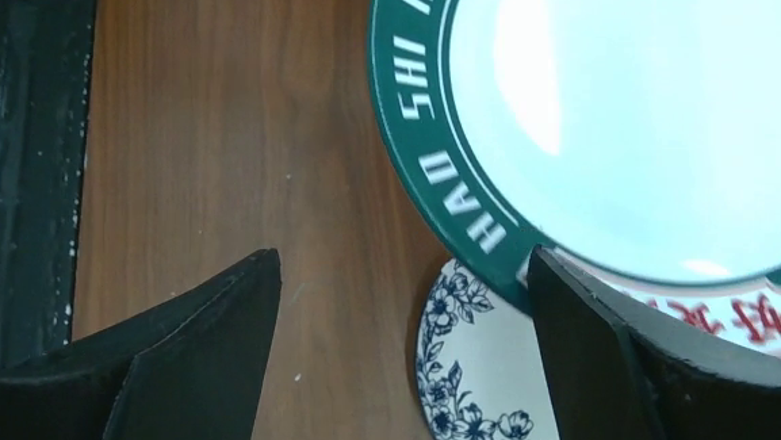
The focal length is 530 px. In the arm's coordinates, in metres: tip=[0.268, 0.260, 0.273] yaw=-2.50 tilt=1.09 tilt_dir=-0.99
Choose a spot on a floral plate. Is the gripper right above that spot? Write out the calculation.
Floral plate: at (479, 371)
Spot straight below the gripper: (368, 292)
Error right in the picture ≈ 0.082 m
Error up in the picture ≈ -0.057 m
Picture right, in the arm's axes = (cos(yaw), sin(yaw)) = (cos(-2.50), sin(-2.50)) = (-0.801, -0.598)
Picture up, in the arm's axes = (-sin(yaw), cos(yaw)) = (0.598, -0.801)
Move = error right × picture right + error up × picture up = 0.082 × (-0.801, -0.598) + (-0.057) × (0.598, -0.801) = (-0.100, -0.003) m
Goal = tip + move = (0.268, 0.260) + (-0.100, -0.003) = (0.168, 0.257) m
Length of the move = √((-0.100)² + (-0.003)²) = 0.100 m
Lined up (within 0.02 m)? 0.100 ≥ 0.02, so no
